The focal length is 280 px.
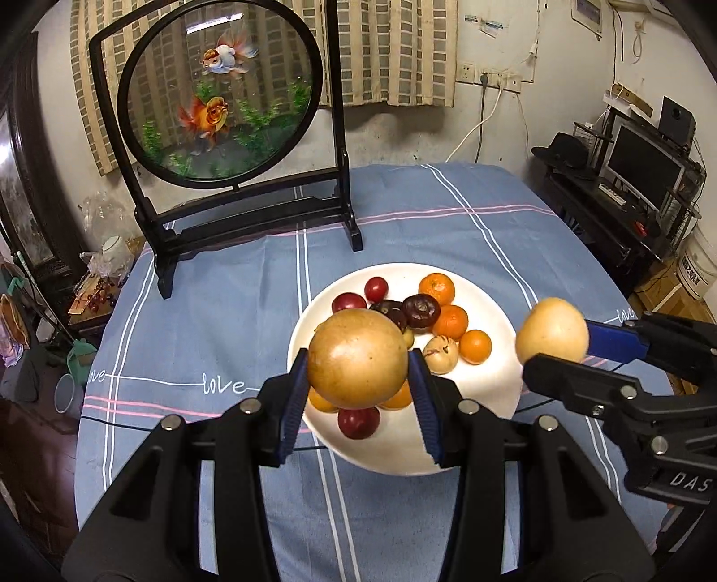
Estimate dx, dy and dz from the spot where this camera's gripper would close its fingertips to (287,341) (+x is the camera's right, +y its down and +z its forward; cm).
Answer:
(-8.5, 3.5, 19.0)

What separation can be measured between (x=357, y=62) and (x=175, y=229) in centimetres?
73.4

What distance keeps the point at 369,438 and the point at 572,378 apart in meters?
0.21

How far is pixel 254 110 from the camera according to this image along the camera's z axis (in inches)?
11.92

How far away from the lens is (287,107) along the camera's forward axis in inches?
12.36

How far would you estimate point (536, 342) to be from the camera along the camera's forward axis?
0.310 ft

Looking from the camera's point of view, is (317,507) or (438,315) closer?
(317,507)

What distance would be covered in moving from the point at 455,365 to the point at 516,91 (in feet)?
4.05

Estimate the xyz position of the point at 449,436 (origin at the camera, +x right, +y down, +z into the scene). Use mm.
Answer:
(27, 44, 68)

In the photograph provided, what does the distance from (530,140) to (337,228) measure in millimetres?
1174

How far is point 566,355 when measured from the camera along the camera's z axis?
8.9 centimetres

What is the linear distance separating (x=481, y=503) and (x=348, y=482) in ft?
0.75

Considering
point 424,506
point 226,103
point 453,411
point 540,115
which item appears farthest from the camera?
point 540,115

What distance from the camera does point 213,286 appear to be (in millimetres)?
385

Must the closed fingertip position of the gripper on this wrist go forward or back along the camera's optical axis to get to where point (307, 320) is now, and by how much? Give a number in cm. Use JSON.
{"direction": "forward", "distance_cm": 17.6}

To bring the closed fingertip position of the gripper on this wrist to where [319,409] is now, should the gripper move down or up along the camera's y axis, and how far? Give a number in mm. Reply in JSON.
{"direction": "down", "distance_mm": 84}

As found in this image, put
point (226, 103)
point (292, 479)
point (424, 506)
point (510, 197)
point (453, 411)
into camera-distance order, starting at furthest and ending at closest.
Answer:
1. point (510, 197)
2. point (226, 103)
3. point (292, 479)
4. point (424, 506)
5. point (453, 411)

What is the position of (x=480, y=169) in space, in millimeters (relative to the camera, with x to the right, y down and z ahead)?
(303, -285, 593)

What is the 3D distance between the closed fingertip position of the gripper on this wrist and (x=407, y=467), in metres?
0.15

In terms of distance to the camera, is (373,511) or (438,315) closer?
(373,511)

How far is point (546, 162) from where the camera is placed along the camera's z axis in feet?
2.95

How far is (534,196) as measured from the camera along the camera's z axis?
531 mm

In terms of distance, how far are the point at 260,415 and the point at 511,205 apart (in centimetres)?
56.9

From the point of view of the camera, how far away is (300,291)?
37.8cm

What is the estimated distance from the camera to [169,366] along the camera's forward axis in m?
0.29

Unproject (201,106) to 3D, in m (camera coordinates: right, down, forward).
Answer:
(-0.212, -0.241, 0.270)

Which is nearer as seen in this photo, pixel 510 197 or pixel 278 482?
pixel 278 482
